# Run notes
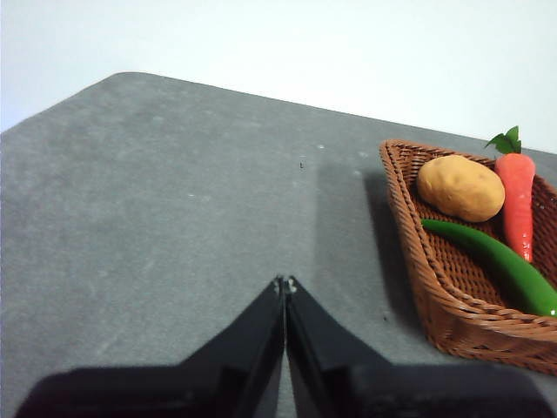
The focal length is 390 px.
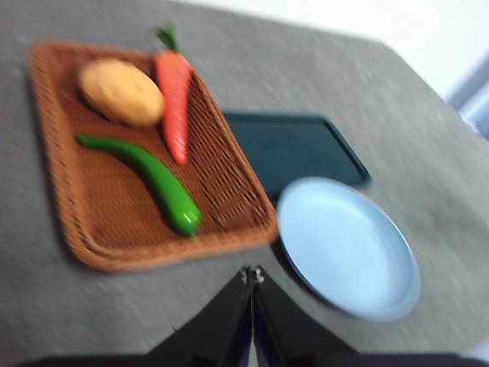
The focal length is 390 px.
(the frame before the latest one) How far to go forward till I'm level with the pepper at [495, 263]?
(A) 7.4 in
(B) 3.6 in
A
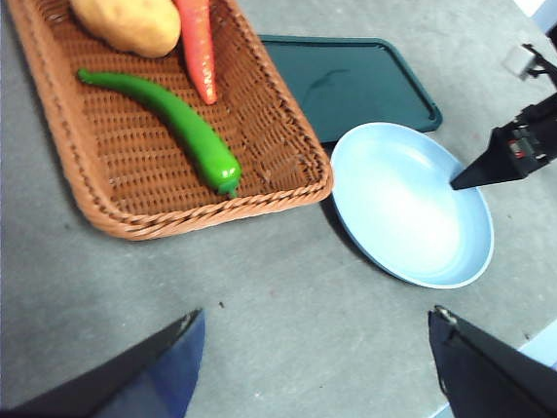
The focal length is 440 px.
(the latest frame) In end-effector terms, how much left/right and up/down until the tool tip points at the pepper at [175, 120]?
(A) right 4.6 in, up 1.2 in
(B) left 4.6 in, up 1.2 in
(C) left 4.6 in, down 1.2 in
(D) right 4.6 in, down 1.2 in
B
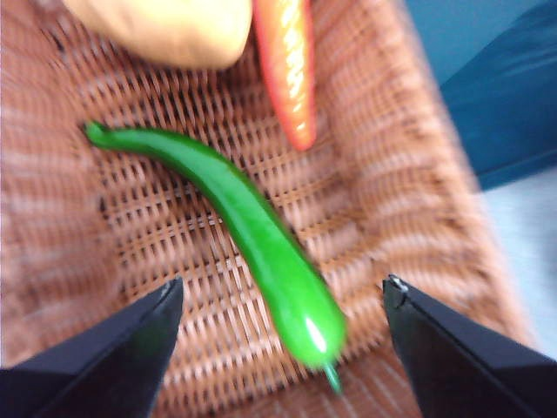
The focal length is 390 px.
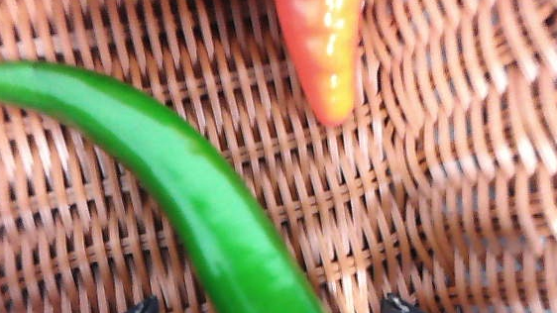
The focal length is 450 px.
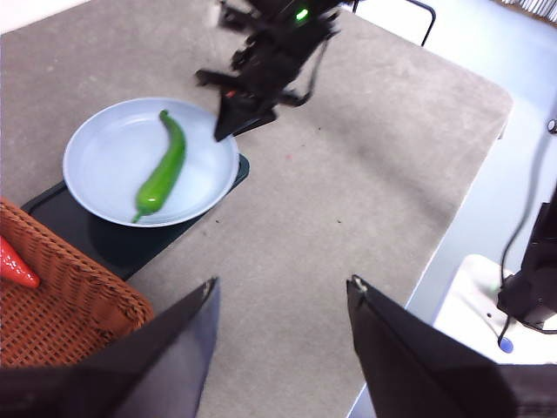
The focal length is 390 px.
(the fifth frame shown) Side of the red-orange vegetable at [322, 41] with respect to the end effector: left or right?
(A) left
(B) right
B
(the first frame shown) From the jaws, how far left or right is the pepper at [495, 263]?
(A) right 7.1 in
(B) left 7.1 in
A
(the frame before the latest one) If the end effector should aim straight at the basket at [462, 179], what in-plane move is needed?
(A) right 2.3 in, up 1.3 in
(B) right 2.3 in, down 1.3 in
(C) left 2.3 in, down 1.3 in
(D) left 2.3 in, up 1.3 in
A
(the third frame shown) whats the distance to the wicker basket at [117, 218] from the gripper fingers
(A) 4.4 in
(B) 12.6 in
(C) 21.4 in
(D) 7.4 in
D
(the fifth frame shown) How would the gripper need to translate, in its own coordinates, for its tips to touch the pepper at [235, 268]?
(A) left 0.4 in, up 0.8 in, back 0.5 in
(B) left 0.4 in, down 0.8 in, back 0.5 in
A
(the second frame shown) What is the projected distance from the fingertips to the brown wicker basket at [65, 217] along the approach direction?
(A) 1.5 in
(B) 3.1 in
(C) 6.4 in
C
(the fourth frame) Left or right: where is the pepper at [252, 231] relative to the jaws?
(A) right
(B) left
B
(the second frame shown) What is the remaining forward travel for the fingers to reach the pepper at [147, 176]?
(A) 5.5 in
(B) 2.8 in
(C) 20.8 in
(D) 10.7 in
D
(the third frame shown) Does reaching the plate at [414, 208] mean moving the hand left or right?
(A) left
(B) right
B
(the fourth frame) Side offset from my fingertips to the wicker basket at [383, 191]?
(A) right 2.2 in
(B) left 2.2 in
A
